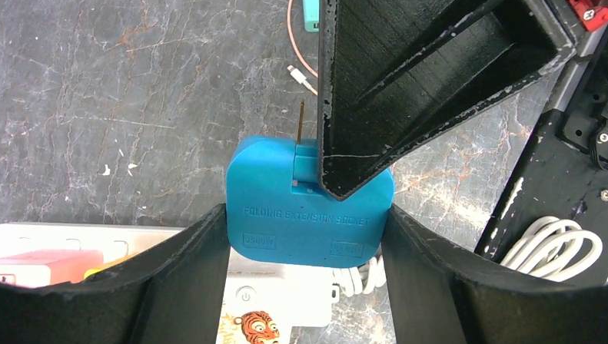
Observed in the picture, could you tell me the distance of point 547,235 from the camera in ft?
0.955

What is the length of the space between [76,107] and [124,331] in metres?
0.345

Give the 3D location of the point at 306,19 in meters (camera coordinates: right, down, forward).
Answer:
(0.002, -0.145, 0.313)

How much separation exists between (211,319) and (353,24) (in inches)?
4.07

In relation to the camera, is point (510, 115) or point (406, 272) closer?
point (406, 272)

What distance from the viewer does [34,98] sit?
1.093 feet

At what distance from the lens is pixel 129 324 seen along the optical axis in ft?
0.205

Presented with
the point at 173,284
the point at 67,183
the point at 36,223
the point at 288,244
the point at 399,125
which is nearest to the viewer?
the point at 173,284

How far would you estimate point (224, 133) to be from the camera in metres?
0.327

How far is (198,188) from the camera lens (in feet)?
1.061

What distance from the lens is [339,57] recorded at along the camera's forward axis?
3.66 inches

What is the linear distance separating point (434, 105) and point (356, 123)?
0.079 feet

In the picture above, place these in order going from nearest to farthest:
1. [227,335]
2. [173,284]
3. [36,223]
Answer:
[173,284] → [227,335] → [36,223]

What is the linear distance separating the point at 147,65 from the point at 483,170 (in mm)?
348

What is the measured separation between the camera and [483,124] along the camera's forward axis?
1.056 feet

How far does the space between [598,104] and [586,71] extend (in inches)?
1.45

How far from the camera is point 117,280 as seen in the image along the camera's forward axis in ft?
0.233

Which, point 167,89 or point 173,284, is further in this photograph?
point 167,89

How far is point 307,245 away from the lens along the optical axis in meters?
0.139

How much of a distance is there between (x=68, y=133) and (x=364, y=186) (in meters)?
0.330

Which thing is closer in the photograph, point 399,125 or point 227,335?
point 399,125

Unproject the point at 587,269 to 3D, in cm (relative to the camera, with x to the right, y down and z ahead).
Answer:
(26.8, 9.3, 30.5)

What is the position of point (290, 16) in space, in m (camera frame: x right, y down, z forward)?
(-0.014, -0.157, 0.334)
